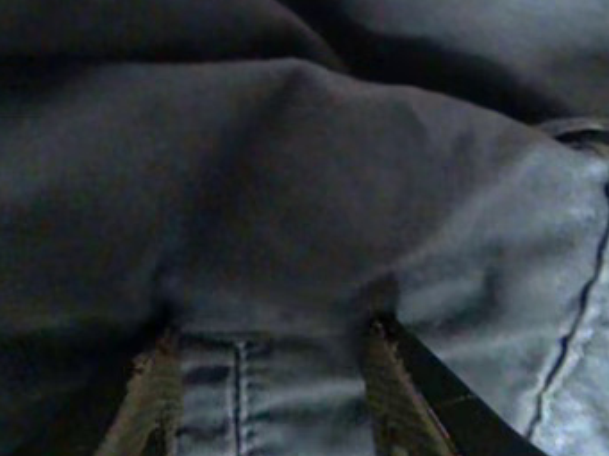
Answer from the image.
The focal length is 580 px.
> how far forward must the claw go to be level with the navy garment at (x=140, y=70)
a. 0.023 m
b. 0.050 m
a
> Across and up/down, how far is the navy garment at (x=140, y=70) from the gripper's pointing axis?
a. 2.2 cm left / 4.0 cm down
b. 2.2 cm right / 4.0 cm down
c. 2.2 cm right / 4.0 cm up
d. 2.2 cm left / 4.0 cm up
d
